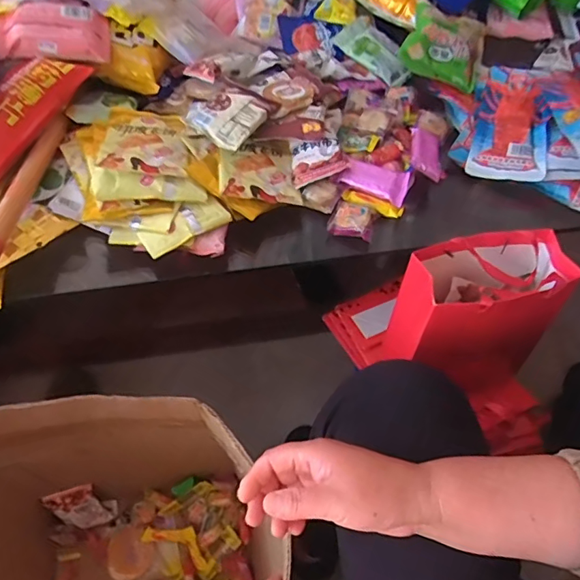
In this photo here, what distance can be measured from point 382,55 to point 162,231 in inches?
18.47

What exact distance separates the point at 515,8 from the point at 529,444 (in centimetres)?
65.9

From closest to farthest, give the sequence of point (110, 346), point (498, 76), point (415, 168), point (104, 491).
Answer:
point (415, 168) < point (498, 76) < point (104, 491) < point (110, 346)

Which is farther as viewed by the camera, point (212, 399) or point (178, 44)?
point (212, 399)

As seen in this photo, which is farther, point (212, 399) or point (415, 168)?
point (212, 399)

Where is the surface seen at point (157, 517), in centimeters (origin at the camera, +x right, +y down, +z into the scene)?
(-23.1, 39.5, 86.5)

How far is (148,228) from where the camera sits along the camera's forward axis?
1.918 feet

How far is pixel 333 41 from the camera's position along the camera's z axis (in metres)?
0.795

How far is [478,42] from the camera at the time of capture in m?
0.775

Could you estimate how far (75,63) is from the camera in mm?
659

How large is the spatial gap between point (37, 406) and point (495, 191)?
628 mm

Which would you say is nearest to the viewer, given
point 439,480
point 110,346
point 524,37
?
point 439,480

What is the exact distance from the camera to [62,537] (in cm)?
83.6

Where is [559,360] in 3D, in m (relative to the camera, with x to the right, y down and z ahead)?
(0.683, 0.178, 1.264)

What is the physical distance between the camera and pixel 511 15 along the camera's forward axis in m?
0.786

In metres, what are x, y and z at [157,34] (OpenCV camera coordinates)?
(-0.194, -0.374, 0.734)

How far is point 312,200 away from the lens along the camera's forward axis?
631 mm

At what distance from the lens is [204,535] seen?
853mm

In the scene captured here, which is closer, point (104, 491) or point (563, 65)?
point (563, 65)

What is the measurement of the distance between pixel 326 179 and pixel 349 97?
17.5cm

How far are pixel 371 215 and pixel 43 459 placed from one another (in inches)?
22.50

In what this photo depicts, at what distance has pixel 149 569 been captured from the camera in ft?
2.685

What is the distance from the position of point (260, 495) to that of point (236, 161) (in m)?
0.403
